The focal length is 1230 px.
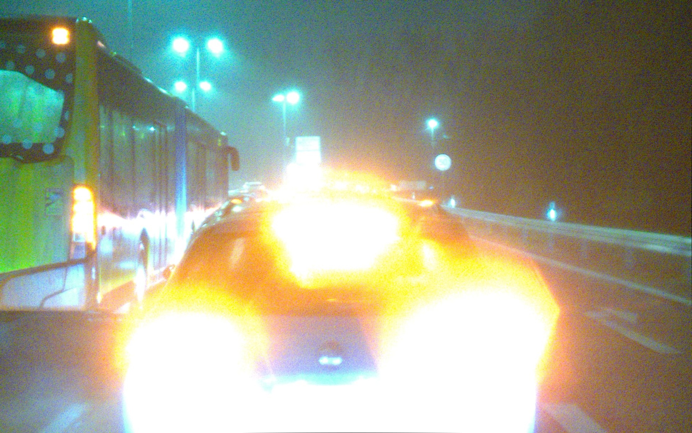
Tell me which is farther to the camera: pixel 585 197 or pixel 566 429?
pixel 585 197

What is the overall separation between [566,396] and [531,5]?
43.6 m

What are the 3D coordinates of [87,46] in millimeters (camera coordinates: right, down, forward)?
(-2251, -1445, 10840)

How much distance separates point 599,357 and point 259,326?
24.2ft

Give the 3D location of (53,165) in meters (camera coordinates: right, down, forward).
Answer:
(-2.54, -0.41, 10.81)

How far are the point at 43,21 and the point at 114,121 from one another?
46.9 inches

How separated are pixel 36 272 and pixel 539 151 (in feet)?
166

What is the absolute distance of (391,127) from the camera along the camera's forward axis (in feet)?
15.5

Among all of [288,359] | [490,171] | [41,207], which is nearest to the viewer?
[288,359]

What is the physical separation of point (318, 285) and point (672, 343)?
28.9 ft

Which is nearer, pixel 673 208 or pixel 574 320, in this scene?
pixel 574 320

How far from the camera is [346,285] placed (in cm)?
479

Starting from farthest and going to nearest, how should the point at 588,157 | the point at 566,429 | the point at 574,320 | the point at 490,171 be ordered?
the point at 490,171, the point at 588,157, the point at 574,320, the point at 566,429

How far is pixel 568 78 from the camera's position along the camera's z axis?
4566 centimetres

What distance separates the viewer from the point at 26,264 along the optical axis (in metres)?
10.8

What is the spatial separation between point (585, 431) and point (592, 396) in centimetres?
137

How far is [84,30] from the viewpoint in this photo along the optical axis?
10816mm

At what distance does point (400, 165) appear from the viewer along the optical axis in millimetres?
4733

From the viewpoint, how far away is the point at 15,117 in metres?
10.8

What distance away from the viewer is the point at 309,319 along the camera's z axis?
475cm

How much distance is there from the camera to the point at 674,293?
18.3m

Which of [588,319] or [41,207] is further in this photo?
[588,319]

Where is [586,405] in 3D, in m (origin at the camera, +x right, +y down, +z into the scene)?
(1.74, 1.37, 8.82)
